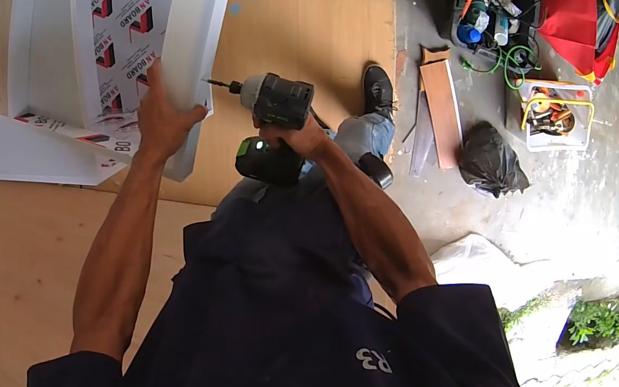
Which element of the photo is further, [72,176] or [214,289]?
[72,176]

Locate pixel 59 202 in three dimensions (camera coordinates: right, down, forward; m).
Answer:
(-1.247, 0.045, 1.345)

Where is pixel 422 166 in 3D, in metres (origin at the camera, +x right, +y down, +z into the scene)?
(0.456, -0.107, 1.283)

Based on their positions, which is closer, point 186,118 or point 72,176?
point 186,118

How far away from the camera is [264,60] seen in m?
1.147

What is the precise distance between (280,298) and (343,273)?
0.093 metres

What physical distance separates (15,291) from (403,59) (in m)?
1.771

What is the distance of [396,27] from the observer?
1053mm

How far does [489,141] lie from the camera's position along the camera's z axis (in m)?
1.117

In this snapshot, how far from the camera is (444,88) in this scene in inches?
44.66

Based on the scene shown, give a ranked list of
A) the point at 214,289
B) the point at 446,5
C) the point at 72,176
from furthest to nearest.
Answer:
the point at 446,5, the point at 72,176, the point at 214,289

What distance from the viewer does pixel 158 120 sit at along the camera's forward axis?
420mm

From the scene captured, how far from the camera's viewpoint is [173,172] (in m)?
0.504

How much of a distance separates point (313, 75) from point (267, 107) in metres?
0.776

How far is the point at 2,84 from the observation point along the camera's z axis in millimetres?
449

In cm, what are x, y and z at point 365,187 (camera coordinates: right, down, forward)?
(7.9, -0.8, 46.4)

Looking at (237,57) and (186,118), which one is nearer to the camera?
(186,118)

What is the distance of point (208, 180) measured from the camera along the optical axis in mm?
1437

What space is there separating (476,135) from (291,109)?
1.014m

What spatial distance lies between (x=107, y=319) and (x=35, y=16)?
61.5 cm

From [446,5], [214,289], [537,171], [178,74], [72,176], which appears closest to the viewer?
[214,289]

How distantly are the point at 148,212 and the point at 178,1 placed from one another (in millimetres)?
304

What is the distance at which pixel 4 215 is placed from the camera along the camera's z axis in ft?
3.925
